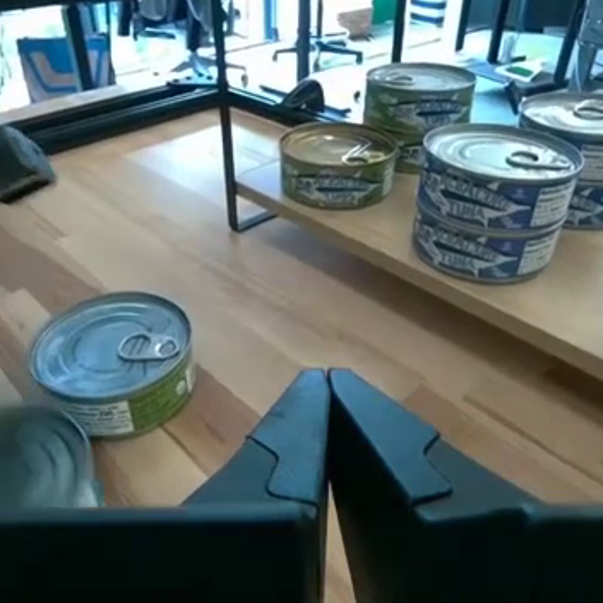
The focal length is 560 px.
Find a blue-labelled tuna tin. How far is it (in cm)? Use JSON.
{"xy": [499, 173], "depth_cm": 28.4}
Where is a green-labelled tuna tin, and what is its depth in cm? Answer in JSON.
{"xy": [110, 357], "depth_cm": 28.9}
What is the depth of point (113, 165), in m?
0.569
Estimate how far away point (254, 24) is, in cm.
387.7
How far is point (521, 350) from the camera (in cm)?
33.8
